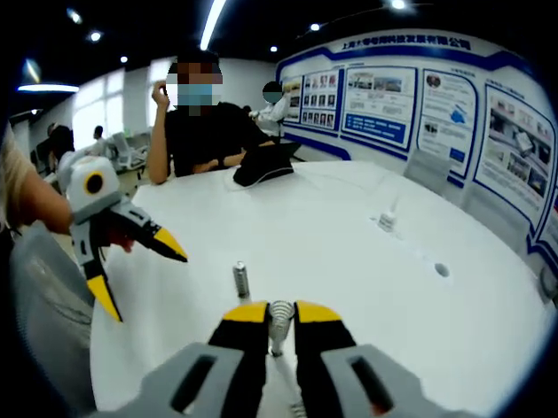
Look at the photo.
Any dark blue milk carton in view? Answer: No.
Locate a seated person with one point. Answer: (199, 127)
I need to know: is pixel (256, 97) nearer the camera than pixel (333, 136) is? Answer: No.
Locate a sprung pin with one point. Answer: (239, 279)
